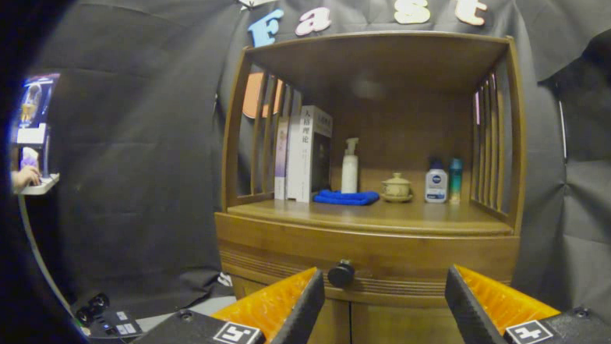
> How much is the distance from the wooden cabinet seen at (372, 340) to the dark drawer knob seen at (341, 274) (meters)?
0.221
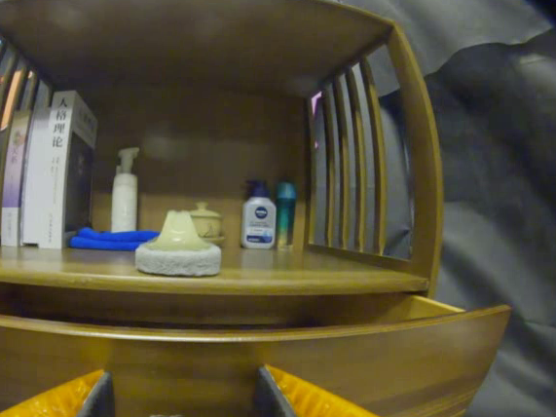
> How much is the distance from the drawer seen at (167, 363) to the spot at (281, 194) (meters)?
0.498
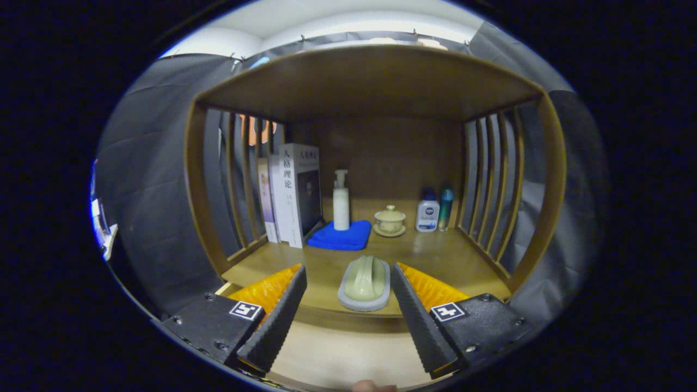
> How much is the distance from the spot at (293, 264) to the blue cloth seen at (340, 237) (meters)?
0.137
